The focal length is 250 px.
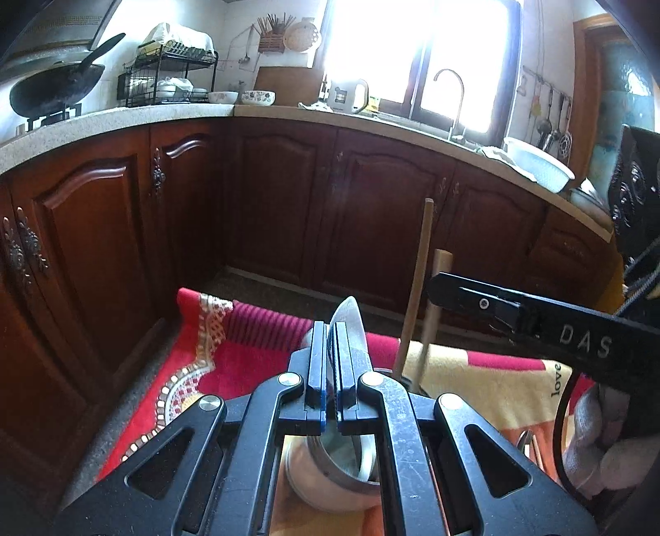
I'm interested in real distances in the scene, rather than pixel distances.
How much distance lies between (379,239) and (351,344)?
0.833 meters

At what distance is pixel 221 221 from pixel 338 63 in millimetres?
1096

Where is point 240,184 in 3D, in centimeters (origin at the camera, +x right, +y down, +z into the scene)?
(-32.8, -32.9, 89.7)

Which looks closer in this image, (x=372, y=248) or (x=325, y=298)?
(x=372, y=248)

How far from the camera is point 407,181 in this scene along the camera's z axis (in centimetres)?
77.9

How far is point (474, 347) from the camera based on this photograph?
3.286 ft

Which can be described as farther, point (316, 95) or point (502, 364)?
point (316, 95)

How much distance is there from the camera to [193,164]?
68.6 cm

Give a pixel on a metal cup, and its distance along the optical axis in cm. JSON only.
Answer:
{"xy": [325, 483], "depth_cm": 10.8}

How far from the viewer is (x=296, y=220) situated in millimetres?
940

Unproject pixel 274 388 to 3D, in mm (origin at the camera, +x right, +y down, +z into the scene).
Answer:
(-17, 38, 74)

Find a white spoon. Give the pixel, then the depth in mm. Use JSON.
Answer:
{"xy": [351, 325], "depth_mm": 124}

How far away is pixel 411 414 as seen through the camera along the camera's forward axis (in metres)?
0.062

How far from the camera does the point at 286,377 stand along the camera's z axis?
80 mm

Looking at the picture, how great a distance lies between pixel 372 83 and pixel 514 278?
4.011 feet

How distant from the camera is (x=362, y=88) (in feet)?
3.229

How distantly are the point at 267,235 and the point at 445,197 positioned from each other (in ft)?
2.256

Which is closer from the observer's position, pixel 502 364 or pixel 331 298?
pixel 502 364

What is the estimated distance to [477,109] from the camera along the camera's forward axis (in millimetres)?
1019

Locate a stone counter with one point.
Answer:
[123, 120]
